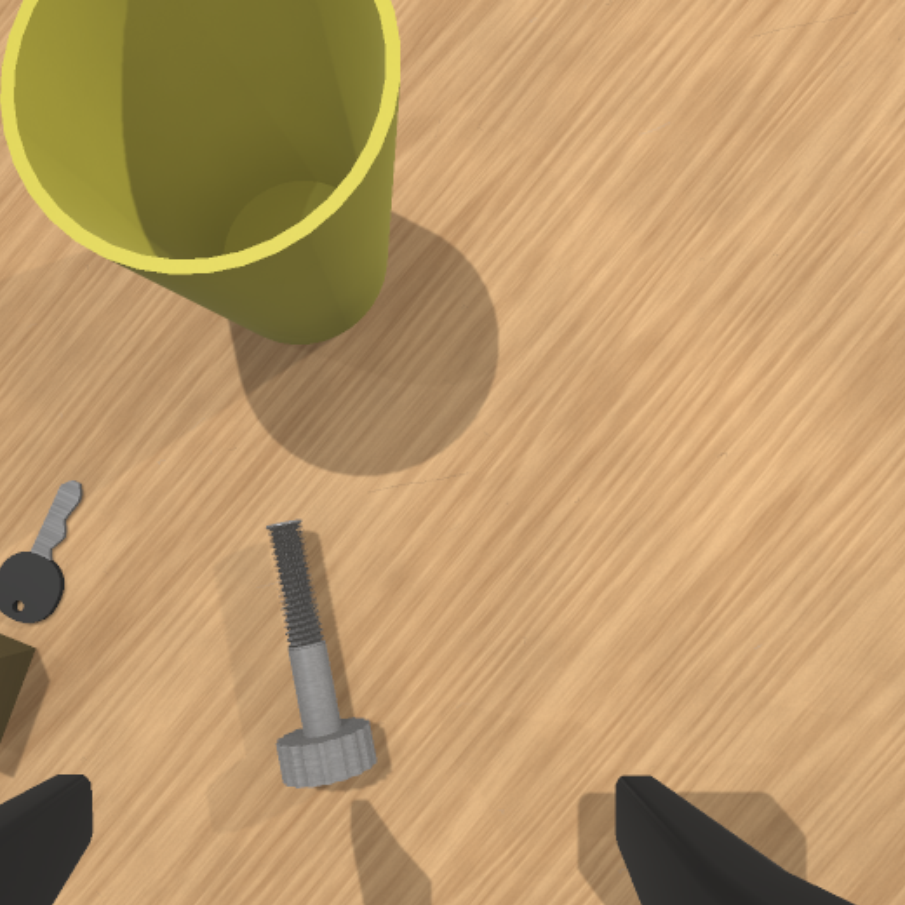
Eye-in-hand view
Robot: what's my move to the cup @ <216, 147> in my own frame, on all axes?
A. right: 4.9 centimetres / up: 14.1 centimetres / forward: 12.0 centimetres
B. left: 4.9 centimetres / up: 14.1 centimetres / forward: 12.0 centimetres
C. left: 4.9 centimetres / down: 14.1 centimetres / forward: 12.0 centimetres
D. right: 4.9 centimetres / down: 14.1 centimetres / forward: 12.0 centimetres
B. left: 4.9 centimetres / up: 14.1 centimetres / forward: 12.0 centimetres
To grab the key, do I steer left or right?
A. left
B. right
A. left
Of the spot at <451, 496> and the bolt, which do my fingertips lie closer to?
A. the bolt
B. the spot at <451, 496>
A. the bolt
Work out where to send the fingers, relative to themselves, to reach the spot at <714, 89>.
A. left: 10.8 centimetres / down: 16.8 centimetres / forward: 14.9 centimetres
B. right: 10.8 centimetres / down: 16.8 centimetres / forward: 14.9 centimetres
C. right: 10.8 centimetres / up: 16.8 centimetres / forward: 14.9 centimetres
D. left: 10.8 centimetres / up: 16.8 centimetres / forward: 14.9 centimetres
C. right: 10.8 centimetres / up: 16.8 centimetres / forward: 14.9 centimetres
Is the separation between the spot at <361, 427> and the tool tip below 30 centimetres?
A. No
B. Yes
B. Yes
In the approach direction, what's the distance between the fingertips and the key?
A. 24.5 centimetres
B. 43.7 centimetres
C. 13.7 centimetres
C. 13.7 centimetres
